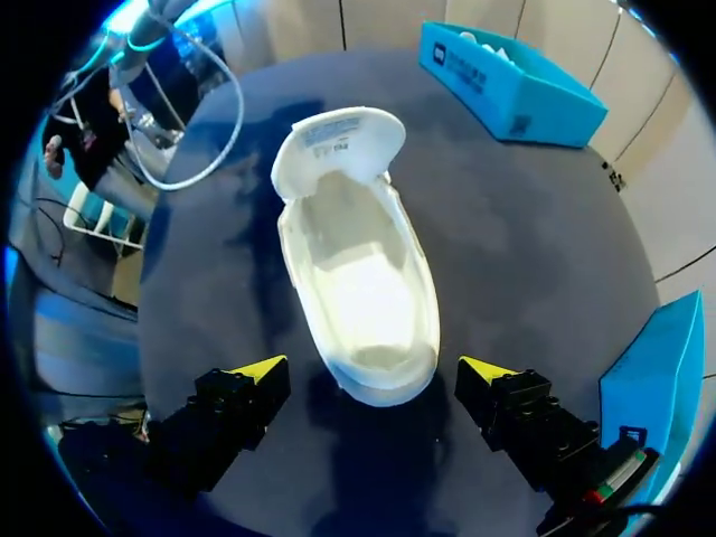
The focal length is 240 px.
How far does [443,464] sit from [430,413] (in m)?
0.066

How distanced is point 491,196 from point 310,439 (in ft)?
1.174

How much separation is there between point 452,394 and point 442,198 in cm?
22.2

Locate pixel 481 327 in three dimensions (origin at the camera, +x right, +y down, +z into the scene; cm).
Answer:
(11.1, 5.4, 22.1)

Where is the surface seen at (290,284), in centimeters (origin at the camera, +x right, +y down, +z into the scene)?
(-8.9, 1.0, 24.1)

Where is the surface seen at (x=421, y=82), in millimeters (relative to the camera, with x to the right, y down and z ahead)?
(104, -425, 382)

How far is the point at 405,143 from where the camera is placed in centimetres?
30.5

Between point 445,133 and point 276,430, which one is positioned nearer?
point 276,430

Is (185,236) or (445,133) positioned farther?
(445,133)

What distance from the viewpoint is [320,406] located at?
0.659 feet

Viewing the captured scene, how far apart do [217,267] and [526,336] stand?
14.72 inches

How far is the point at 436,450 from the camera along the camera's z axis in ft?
0.601

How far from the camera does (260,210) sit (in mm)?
273

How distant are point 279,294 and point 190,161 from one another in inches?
14.93

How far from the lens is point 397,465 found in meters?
0.179

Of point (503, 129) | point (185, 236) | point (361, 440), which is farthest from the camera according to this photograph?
point (503, 129)

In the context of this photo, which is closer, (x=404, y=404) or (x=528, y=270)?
(x=404, y=404)

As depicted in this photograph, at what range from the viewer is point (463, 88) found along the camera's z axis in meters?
0.325

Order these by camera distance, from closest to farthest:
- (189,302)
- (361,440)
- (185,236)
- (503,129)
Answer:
1. (361,440)
2. (189,302)
3. (185,236)
4. (503,129)

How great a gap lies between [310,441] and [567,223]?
439 millimetres

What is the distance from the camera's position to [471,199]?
270mm

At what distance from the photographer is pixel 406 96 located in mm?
356

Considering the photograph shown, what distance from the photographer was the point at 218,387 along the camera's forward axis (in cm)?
6.6
